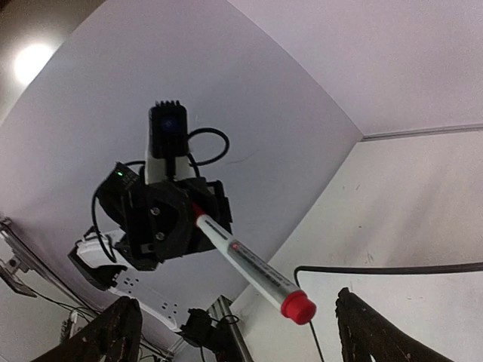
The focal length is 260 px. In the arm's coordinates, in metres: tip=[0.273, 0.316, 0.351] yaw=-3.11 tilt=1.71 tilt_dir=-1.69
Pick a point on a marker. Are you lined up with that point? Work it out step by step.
Marker: at (281, 292)
Spot straight below the gripper: below the picture
Error right in the picture ≈ 0.018 m
Error up in the picture ≈ -0.002 m
Picture right, in the arm's axes = (cos(yaw), sin(yaw)) = (cos(-3.11), sin(-3.11)) = (-1.000, -0.032)
Picture up, in the arm's axes = (-sin(yaw), cos(yaw)) = (0.032, -1.000)
Move = error right × picture right + error up × picture up = 0.018 × (-1.000, -0.032) + (-0.002) × (0.032, -1.000) = (-0.018, 0.001) m
New position = tip + move = (0.273, 0.316) + (-0.018, 0.001) = (0.255, 0.317) m
Distance to move = √((-0.018)² + 0.001²) = 0.018 m
Lined up (within 0.02 m)? 0.018 < 0.02, so yes
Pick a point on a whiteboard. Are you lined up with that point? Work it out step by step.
Whiteboard: at (433, 303)
Spot straight below the gripper: below the picture
Error right in the picture ≈ 0.065 m
Error up in the picture ≈ 0.055 m
Picture right, in the arm's axes = (cos(yaw), sin(yaw)) = (cos(-3.11), sin(-3.11)) = (-1.000, -0.032)
Picture up, in the arm's axes = (-sin(yaw), cos(yaw)) = (0.032, -1.000)
Move = error right × picture right + error up × picture up = 0.065 × (-1.000, -0.032) + 0.055 × (0.032, -1.000) = (-0.063, -0.057) m
New position = tip + move = (0.273, 0.316) + (-0.063, -0.057) = (0.210, 0.259) m
Distance to move = √((-0.063)² + (-0.057)²) = 0.085 m
Lined up (within 0.02 m)? 0.085 ≥ 0.02, so no
